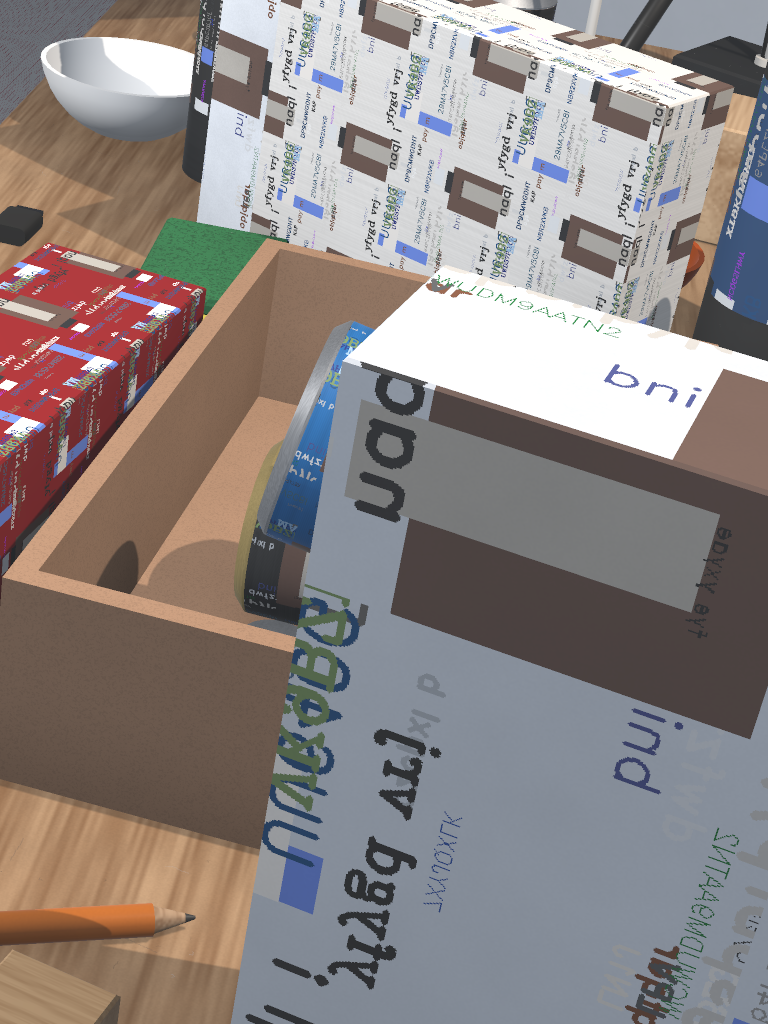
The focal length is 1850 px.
> Could you check if the point at <136, 558> is closer to the camera than 50 cm? True or false?
False.
> Checking: how far is the bowl at <125, 76> from my camera right now, in centimetres? Tell me briefly.
It's roughly 114.3 cm from the lens.
> Compute the depth of the box at <487, 149> in camera coordinates. (in centimetres) Tell me briefly.
Roughly 81.9 cm.
> How far does the camera sit from the plug at <19, 224>, in centimetres? Tell me briefly.
I'd say 93.8 cm.
> I want to know how far the point at <458, 529> is from the camera. (in centimetres) Tell me briefly.
About 37.3 cm.
> closest to cam between the point at <31, 720> and the point at <507, 903>? Tell me briefly.
I'd say the point at <507, 903>.
